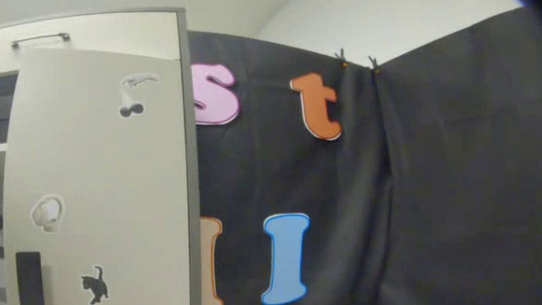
Measured from the camera, the point at 279,198 is 896 millimetres away.
Between the point at 193,11 and the point at 338,43, the one closer to the camera is the point at 338,43.
The depth of the point at 237,229 is 811 millimetres.
The 3D distance between the point at 379,273 and the point at 305,168 comes to 525 millimetres.
As the crow flies, the point at 338,43 to the point at 394,234 is 1130 millimetres.
Along the camera's viewing axis, the point at 379,273 is 992 millimetres out.
By my estimate, the point at 305,168 is 966 millimetres from the camera.
The Euclidean distance from the point at 237,229 to the point at 193,11 measures 1988 millimetres.
